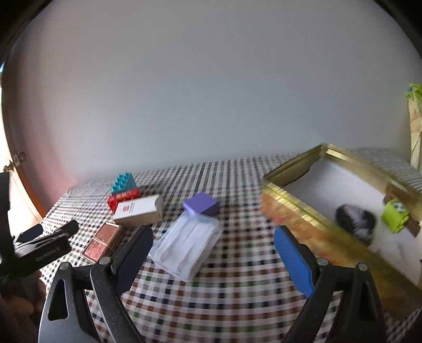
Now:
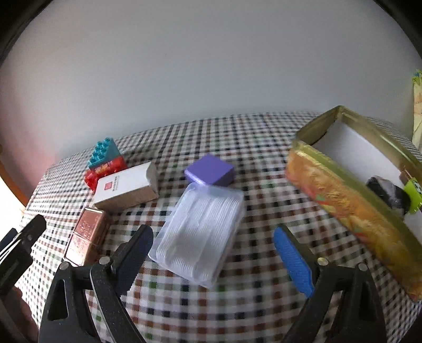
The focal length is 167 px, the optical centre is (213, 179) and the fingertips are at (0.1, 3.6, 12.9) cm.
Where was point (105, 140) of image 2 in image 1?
[125, 174]
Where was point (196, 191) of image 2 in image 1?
[187, 217]
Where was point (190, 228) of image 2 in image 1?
[179, 241]
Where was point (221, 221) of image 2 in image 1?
[201, 238]
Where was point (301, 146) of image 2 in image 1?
[266, 184]
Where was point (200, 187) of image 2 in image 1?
[190, 214]
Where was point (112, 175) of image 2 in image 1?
[129, 201]
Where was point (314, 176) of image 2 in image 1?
[277, 209]
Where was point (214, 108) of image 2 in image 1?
[215, 153]
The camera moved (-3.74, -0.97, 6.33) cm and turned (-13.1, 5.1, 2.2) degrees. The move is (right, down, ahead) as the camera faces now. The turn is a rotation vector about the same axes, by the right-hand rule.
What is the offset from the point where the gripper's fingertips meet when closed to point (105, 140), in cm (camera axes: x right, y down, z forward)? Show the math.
In image 1: (125, 174)
Lens distortion: too large to triangulate
Depth ≈ 23.9 cm
Right of the camera ≈ -18.5 cm
Down from the camera ≈ -6.8 cm
From the fingertips = (right, down, depth) − fingertips = (-18.5, -6.8, 23.9) − (0.1, 3.6, 12.9) = (-18.6, -10.4, 11.0) cm
If I closed now, would that point be between the fingertips? no
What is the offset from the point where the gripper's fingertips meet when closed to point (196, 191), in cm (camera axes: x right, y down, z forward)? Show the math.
In image 1: (187, 217)
Lens distortion: small
Corrected for the turn = (187, 217) rotated by (13.1, -5.1, -2.2) degrees = (173, 180)
Parallax in x = 173 − 196 = -23 px
Pixels from centre = 173 − 213 = -40 px
Depth = (focal length × move right − pixels from centre × move ahead) / parallax = (167 × (-3.74) − (-40) × 6.33) / (-23) = (-624.58 − (-253.2)) / (-23) = -371.38 / (-23) = 16.1 cm
Right of the camera = (x − centre x) × depth / focal length = (196 − 213) × 16.1 / 167 = -1.6 cm
Down from the camera = (y − centre y) × depth / focal length = (191 − 179) × 16.1 / 167 = 1.2 cm
From the fingertips = (right, down, depth) − fingertips = (-1.6, 1.2, 16.1) − (0.1, 3.6, 12.9) = (-1.7, -2.4, 3.2) cm
If I closed now, would that point be between the fingertips? no
